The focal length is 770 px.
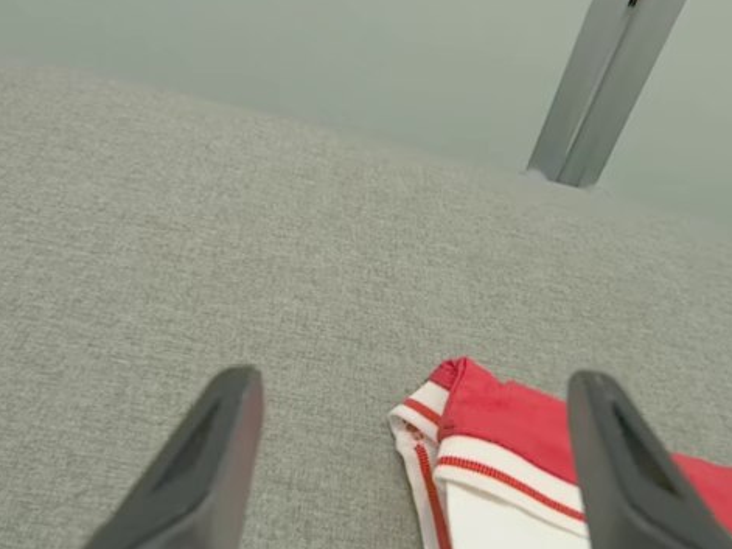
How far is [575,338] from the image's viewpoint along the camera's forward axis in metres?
0.305

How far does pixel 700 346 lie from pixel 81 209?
264 mm

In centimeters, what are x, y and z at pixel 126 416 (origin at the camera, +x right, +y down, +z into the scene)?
(-7.1, 4.2, 22.5)

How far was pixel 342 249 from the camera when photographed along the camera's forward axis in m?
0.321

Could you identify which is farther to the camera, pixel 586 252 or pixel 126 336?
pixel 586 252

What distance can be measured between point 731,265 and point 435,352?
21.4 centimetres

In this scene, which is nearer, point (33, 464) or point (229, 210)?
point (33, 464)

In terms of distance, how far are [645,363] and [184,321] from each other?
183 millimetres

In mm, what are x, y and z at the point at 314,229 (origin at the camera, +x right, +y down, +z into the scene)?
(-21, -19, 329)

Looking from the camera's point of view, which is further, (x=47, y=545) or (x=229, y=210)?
(x=229, y=210)

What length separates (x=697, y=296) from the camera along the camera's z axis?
0.358m

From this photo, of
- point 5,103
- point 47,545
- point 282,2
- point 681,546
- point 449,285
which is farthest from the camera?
point 282,2

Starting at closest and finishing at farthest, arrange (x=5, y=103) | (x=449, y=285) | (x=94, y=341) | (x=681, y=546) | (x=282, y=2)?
(x=681, y=546), (x=94, y=341), (x=449, y=285), (x=5, y=103), (x=282, y=2)

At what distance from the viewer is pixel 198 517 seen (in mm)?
76

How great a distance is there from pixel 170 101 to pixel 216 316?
19.0 cm

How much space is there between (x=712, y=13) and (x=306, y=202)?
50.2 centimetres

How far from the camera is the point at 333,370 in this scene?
0.849ft

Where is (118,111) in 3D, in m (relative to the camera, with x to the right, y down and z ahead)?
(-0.123, -0.081, 0.390)

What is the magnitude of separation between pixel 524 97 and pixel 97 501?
2.000 ft

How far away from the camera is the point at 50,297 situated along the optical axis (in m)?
0.261

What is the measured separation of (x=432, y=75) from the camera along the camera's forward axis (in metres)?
0.712

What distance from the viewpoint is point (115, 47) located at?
71.2cm

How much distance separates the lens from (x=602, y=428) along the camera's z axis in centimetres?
8.9
